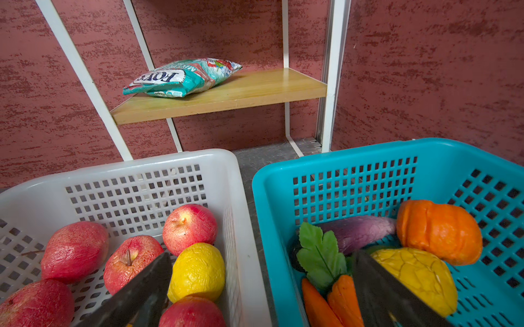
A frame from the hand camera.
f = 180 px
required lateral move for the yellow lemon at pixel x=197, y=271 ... left
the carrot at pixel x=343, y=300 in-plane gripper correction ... right 3 inches; down 4 inches
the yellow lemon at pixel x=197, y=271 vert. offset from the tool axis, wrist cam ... down 3 inches
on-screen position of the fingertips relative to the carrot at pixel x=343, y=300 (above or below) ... above
